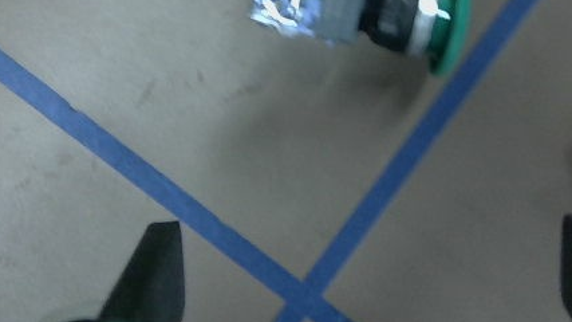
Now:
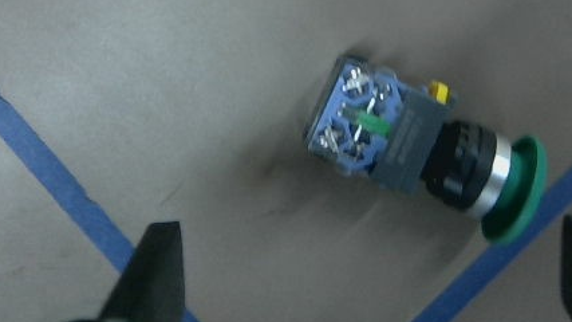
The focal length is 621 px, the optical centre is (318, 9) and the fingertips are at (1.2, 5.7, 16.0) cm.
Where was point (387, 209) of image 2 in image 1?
[345, 70]
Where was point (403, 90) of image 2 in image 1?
out of view
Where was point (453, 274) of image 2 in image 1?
[415, 117]
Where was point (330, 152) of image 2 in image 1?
[272, 20]
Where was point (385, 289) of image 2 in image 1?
[358, 140]
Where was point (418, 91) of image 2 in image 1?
out of view
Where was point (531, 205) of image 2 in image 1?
[459, 33]
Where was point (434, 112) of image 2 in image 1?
out of view
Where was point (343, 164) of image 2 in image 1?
[286, 28]
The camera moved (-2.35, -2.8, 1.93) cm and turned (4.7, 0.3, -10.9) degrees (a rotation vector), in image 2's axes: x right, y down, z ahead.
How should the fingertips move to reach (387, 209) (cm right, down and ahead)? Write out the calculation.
Same point in image 1: (345, 70)
Lens distortion: small
Corrected for the turn = (345, 70) rotated by (-4.7, -0.3, 10.9) degrees = (325, 125)
Shift in y = 125 - 209 = -84 px
Pixels from centre = 125 - 9 = 116 px
Depth = (focal length · move down - pixels from centre · move ahead) / shift = (621 · (-2.8) - 116 · 1.93) / (-84) = (-1738.8 - 223.88) / (-84) = -1962.68 / (-84) = 23.4 cm
Right of the camera = (x - centre x) · depth / focal length = (387 - 318) · 23.4 / 621 = 2.6 cm
Down from the camera = (y - centre y) · depth / focal length = (209 - 9) · 23.4 / 621 = 7.5 cm
Offset = (right, down, depth) - fingertips = (2.6, 7.5, 23.4) - (1.2, 5.7, 16.0) = (1.4, 1.8, 7.4) cm
Between the fingers? no
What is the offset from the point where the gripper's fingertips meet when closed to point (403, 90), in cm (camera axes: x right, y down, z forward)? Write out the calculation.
Same point in image 1: out of view, so can't triangulate
Depth ≈ 20.9 cm
Right of the camera = (x - centre x) · depth / focal length = (403 - 318) · 20.9 / 621 = 2.9 cm
Down from the camera = (y - centre y) · depth / focal length = (90 - 9) · 20.9 / 621 = 2.7 cm
Offset = (right, down, depth) - fingertips = (2.9, 2.7, 20.9) - (1.2, 5.7, 16.0) = (1.7, -3.0, 4.9) cm
Between the fingers? no
